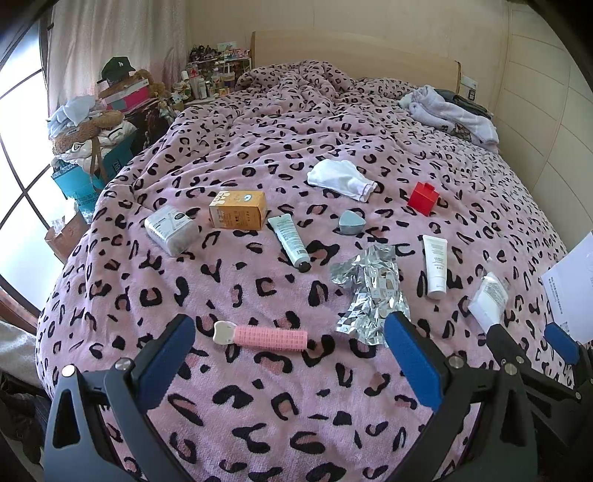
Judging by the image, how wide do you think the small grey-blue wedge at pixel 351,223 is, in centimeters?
roughly 4 cm

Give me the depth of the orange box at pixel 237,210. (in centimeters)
roughly 33 cm

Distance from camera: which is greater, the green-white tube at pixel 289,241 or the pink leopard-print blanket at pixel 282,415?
the green-white tube

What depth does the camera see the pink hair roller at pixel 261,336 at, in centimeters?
roughly 24 cm

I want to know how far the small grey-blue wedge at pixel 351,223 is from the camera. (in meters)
roughly 0.34 m

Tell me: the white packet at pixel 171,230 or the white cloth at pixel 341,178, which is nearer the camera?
the white packet

